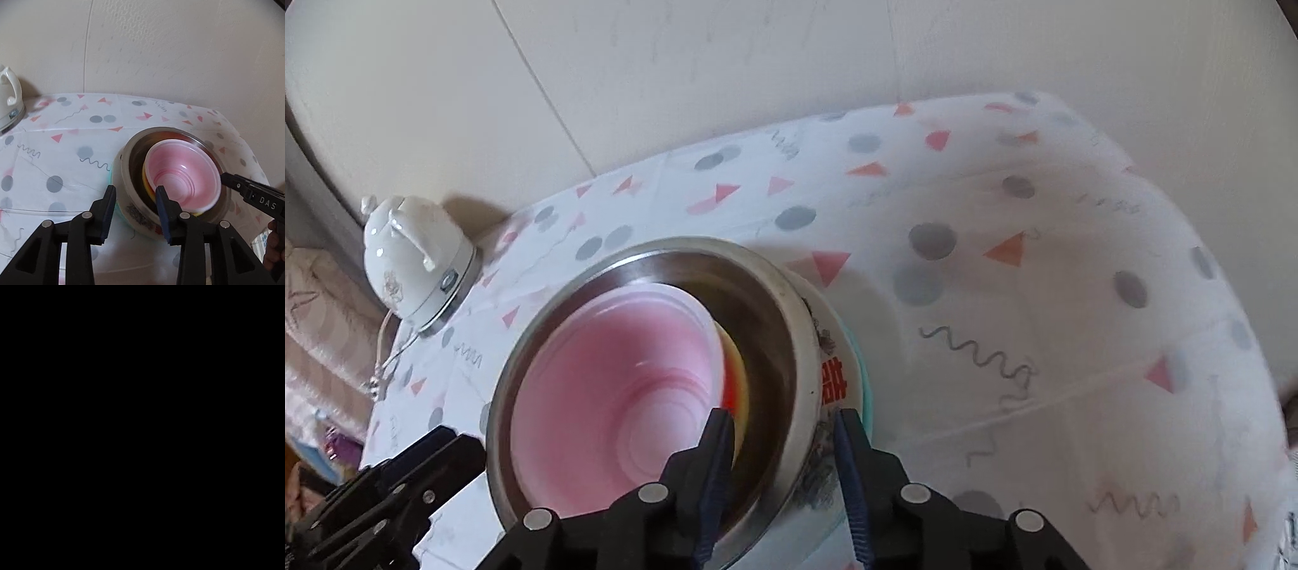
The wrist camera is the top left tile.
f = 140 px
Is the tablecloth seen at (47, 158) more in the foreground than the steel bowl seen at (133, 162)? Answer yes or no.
No
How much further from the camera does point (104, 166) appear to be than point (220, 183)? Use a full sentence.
The front-to-back separation from point (220, 183) back to point (104, 166) is 2.3 inches.
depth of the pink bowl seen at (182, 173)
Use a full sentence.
Along the camera's viewing axis, the pink bowl seen at (182, 173) is 8.7 inches out.
